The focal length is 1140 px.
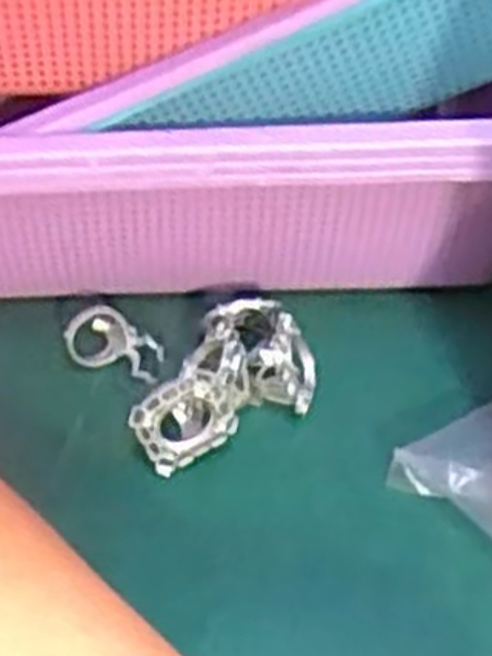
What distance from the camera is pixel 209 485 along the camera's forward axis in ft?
1.217

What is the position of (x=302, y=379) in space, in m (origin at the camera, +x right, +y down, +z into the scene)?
(0.019, 0.017, 0.389)

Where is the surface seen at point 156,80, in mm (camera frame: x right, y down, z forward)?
(-28, -77, 356)

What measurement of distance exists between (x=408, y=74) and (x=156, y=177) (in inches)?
3.67

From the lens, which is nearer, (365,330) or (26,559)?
(26,559)

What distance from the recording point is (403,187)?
369mm

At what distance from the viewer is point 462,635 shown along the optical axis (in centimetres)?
33.1

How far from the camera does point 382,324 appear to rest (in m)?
0.431

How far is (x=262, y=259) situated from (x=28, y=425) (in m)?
0.101

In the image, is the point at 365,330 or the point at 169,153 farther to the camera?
the point at 365,330

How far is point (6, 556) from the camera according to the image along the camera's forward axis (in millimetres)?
271

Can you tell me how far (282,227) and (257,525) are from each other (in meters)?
0.100

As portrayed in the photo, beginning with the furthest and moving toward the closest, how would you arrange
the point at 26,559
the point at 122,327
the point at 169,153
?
the point at 122,327
the point at 169,153
the point at 26,559

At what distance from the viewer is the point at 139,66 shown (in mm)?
357

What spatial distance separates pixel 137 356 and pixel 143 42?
0.362 feet

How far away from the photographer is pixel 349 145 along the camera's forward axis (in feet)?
1.175

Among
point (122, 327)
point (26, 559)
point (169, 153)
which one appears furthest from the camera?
point (122, 327)

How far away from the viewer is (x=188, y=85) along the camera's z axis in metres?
0.359

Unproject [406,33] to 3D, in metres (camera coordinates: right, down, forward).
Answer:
(0.050, -0.092, 0.366)

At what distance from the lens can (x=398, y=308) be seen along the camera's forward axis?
0.435 m

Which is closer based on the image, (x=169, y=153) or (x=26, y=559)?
(x=26, y=559)

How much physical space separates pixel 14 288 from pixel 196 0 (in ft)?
0.434

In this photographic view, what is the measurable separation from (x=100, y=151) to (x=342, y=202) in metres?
0.081
